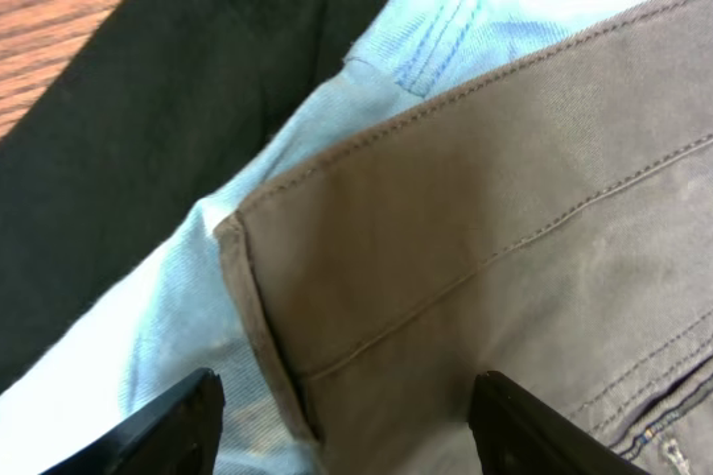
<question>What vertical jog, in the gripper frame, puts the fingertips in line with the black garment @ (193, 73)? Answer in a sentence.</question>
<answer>Shift 6.4 cm up.</answer>
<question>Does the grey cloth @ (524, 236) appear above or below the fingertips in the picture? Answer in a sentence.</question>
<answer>In the picture, the grey cloth @ (524, 236) is above the fingertips.</answer>
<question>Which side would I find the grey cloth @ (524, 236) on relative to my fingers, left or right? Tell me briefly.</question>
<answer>Right!</answer>
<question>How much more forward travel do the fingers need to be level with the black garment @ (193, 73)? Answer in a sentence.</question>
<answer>It's 4.1 cm.</answer>
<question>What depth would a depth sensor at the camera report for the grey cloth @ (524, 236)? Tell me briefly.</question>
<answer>About 9.6 cm.</answer>
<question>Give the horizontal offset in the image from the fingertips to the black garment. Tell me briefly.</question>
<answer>3.8 cm to the left or so.</answer>
